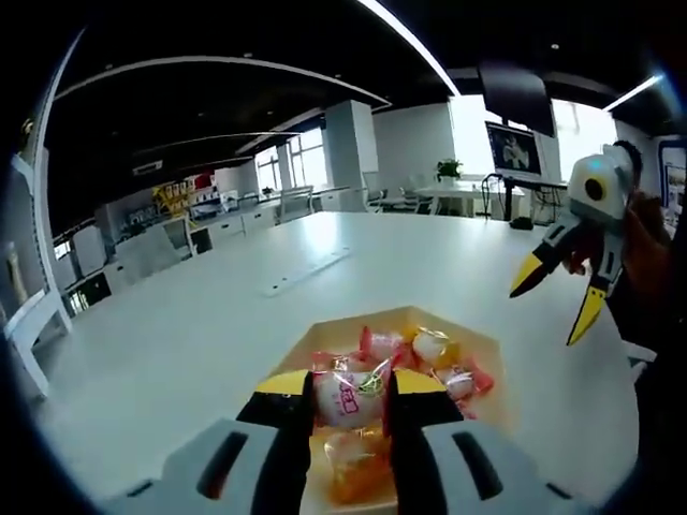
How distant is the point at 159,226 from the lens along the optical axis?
1.123 meters

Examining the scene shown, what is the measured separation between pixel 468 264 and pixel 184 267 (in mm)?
847

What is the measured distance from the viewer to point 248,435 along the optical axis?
48 millimetres

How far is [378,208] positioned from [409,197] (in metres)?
0.553

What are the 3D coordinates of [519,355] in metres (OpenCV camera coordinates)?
(0.182, 0.101, 0.178)

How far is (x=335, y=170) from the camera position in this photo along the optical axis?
13.970 ft

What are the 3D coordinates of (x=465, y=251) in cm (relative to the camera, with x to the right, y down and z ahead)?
(26.3, -2.3, 47.0)

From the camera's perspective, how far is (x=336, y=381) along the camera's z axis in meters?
0.096

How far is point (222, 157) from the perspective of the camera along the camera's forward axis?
536.0 cm

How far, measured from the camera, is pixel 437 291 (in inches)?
13.15

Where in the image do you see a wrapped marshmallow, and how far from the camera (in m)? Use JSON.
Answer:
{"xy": [349, 398], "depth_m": 0.086}

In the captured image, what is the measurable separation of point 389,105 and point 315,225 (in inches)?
181.98

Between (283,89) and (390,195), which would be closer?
(283,89)

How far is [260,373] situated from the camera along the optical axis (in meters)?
0.213

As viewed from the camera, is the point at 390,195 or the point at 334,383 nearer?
the point at 334,383

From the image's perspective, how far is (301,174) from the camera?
5777 millimetres

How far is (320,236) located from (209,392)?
0.614 m

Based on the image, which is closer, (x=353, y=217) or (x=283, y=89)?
(x=353, y=217)
